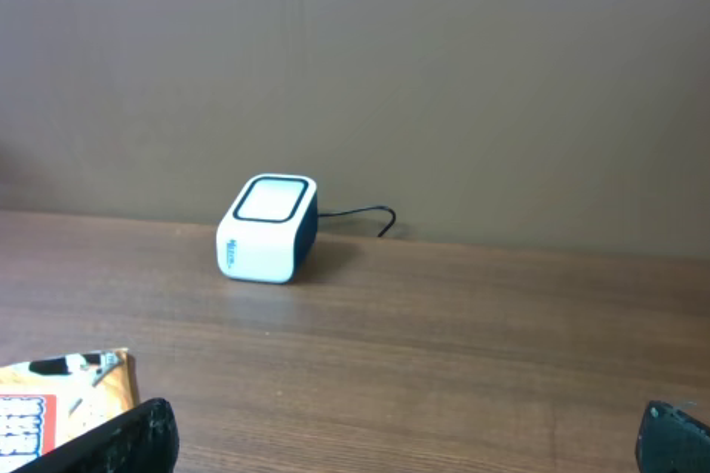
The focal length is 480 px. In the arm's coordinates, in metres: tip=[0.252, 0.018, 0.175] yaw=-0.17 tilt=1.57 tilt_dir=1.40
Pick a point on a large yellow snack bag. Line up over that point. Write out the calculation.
Large yellow snack bag: at (21, 407)
Going straight down, the gripper lands: below the image
Offset right in the image ≈ -0.242 m
Offset up in the image ≈ 0.158 m
Image right, in the arm's axes = (cos(yaw), sin(yaw)) = (cos(-0.17), sin(-0.17)) = (0.986, -0.169)
Image up, in the arm's axes = (-sin(yaw), cos(yaw)) = (0.169, 0.986)
Move = offset right * image right + offset up * image up = -0.242 * (0.986, -0.169) + 0.158 * (0.169, 0.986) = (-0.212, 0.197) m
New position = tip + move = (0.252, 0.018) + (-0.212, 0.197) = (0.040, 0.215) m
Distance to move = sqrt((-0.212)^2 + 0.197^2) = 0.289 m
Lined up before moving (within 0.02 m)? 0.289 >= 0.02, so no
